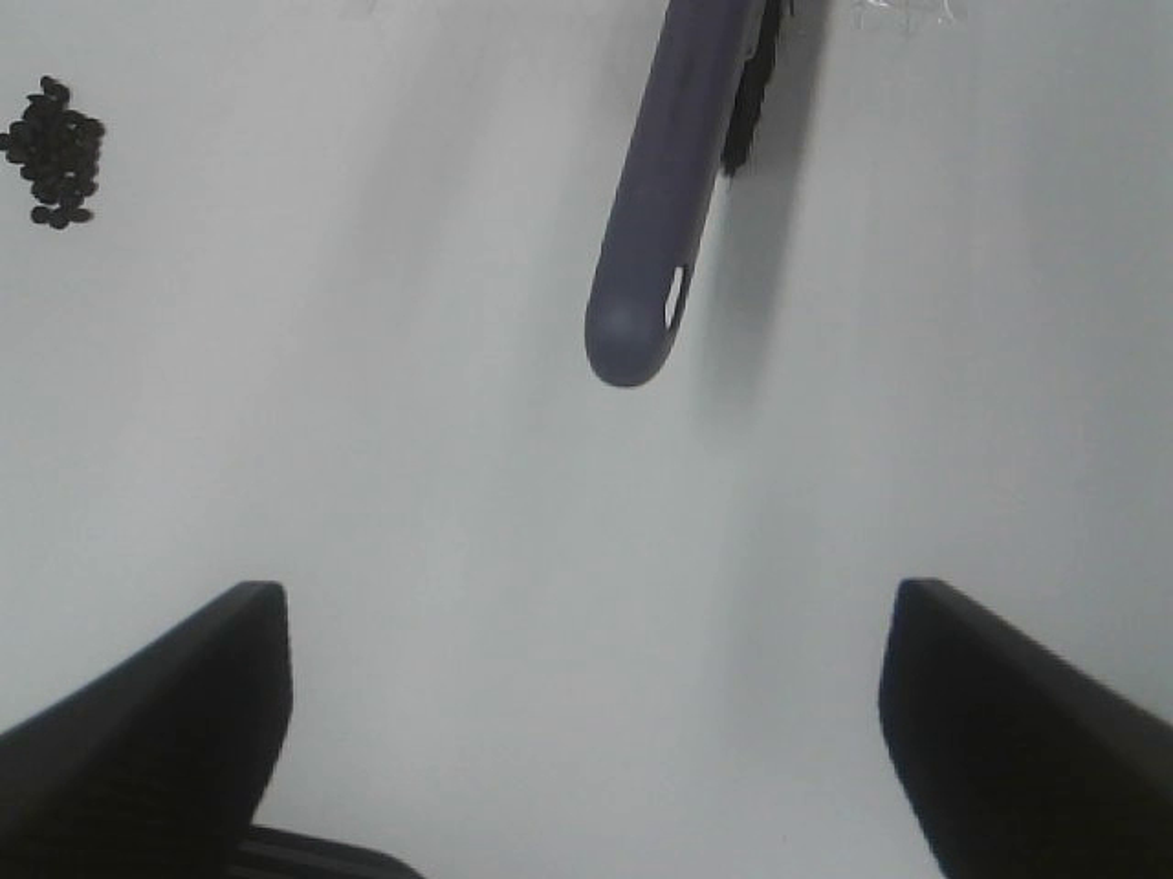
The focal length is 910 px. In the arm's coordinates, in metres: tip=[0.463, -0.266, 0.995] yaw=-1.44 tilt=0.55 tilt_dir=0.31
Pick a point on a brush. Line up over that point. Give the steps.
Brush: pixel (668, 184)
Going straight down, the gripper lands at: (640, 595)
Offset right in the image ≈ 0.012 m
Offset up in the image ≈ 0.124 m
Image right, in the arm's axes = (cos(yaw), sin(yaw)) = (cos(-1.44), sin(-1.44)) = (0.130, -0.991)
Image up, in the arm's axes = (-sin(yaw), cos(yaw)) = (0.991, 0.130)
Move = offset right × image right + offset up × image up = 0.012 × (0.130, -0.991) + 0.124 × (0.991, 0.130) = (0.124, 0.004) m
New position = tip + move = (0.463, -0.266) + (0.124, 0.004) = (0.587, -0.262) m
Length of the move = √(0.124² + 0.004²) = 0.124 m
Lined up already (within 0.02 m)? 0.124 ≥ 0.02, so no
